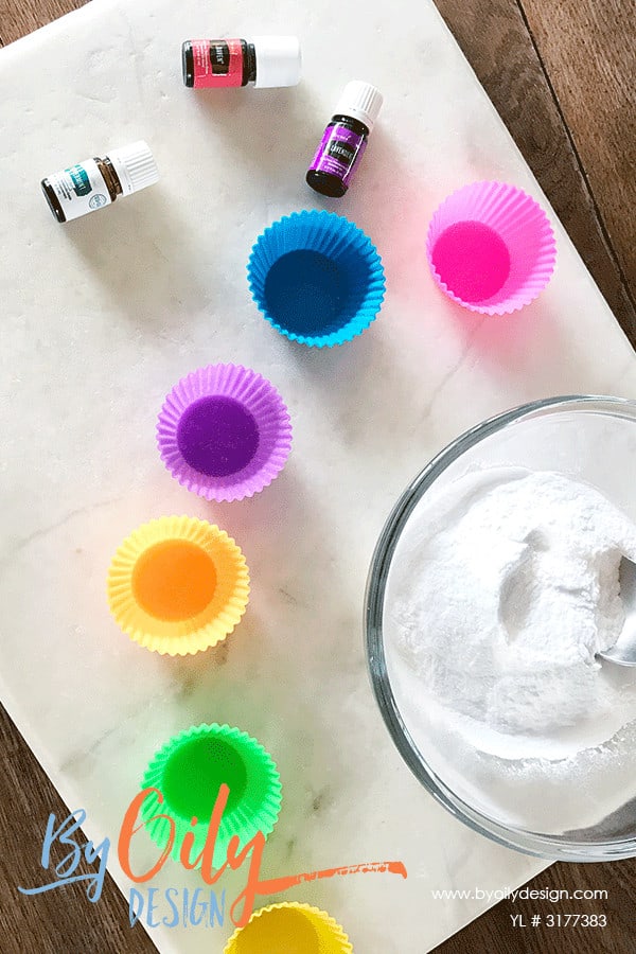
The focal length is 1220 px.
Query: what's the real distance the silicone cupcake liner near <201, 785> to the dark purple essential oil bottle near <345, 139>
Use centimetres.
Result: 32.1cm
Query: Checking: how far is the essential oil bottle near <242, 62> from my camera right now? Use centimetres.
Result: 59.7cm
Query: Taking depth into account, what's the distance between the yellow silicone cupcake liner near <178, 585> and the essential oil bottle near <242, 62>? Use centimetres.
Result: 25.8cm
